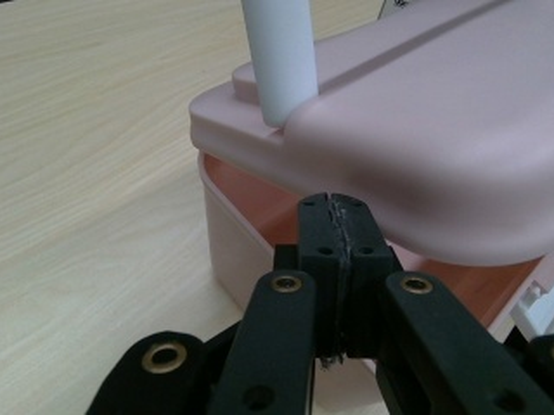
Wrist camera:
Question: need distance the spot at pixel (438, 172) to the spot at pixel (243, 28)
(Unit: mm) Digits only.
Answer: 441

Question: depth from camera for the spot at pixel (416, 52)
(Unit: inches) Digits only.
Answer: 5.6

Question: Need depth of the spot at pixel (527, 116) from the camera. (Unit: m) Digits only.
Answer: 0.103

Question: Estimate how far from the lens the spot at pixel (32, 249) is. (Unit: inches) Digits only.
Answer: 11.1

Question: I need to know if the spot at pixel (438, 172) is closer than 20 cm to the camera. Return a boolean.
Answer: True

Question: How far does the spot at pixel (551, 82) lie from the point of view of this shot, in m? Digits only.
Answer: 0.109

